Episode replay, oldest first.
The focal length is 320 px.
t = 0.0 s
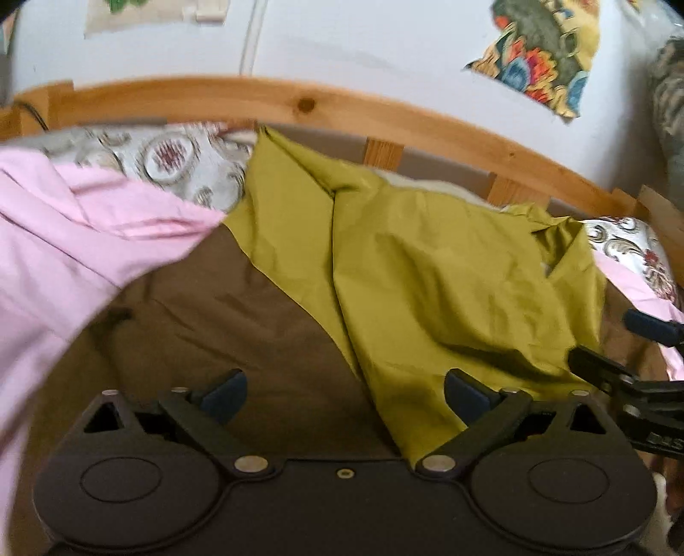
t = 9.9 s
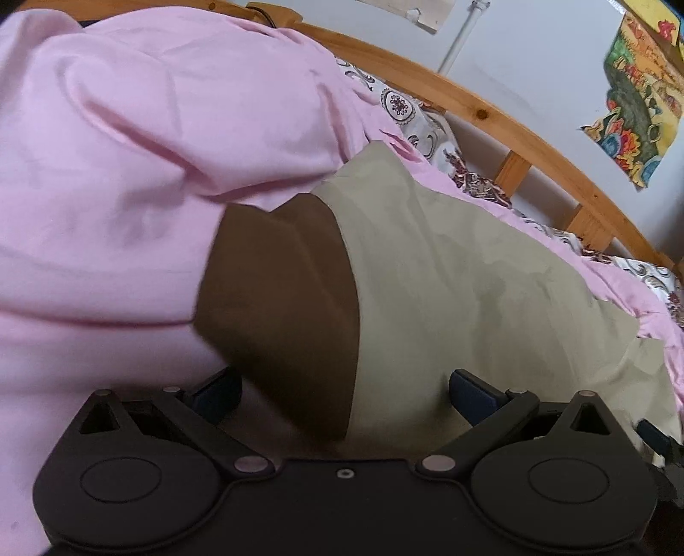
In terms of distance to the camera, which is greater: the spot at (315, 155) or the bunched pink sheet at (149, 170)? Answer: Farther: the spot at (315, 155)
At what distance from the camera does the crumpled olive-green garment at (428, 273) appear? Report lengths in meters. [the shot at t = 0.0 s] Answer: Around 0.20 m.
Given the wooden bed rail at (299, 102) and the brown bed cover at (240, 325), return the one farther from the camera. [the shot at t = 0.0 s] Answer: That's the wooden bed rail.
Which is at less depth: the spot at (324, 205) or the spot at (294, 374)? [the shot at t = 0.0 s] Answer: The spot at (294, 374) is closer.
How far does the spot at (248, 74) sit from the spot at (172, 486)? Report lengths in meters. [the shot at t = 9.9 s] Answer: Close to 0.24 m.
